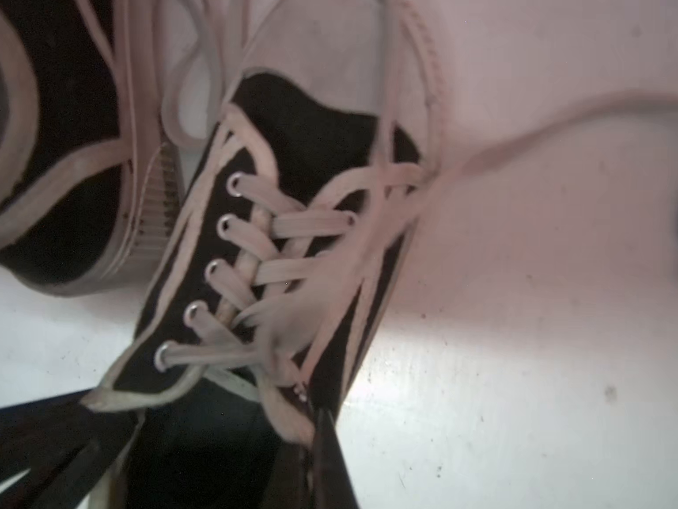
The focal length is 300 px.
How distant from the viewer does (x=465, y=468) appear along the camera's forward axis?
0.17 m

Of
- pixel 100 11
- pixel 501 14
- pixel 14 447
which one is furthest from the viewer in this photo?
pixel 501 14

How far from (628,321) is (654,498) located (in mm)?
87

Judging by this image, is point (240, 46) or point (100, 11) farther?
point (240, 46)

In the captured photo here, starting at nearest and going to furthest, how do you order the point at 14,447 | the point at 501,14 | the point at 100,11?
the point at 14,447 < the point at 100,11 < the point at 501,14

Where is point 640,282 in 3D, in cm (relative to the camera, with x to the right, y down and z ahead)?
(14.0, 1.2, 15.1)

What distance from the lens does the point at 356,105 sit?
120 mm

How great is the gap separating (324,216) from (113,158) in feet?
0.31

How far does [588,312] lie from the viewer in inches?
6.05

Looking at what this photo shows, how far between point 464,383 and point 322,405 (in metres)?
0.09

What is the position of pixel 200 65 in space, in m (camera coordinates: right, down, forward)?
(-0.072, -0.091, 0.149)

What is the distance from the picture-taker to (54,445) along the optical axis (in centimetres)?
8.7

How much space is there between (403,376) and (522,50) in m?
0.16

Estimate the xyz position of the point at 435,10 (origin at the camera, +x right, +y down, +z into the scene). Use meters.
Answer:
(0.043, -0.104, 0.140)

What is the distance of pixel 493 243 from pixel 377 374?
0.282 feet

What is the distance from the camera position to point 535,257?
152mm

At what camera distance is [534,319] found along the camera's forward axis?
155 mm

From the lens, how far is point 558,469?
16.3 cm

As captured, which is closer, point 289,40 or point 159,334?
point 159,334

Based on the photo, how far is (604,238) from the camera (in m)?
0.15

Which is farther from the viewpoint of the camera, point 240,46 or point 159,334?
point 240,46

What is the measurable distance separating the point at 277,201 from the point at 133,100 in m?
0.09

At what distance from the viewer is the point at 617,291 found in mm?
152
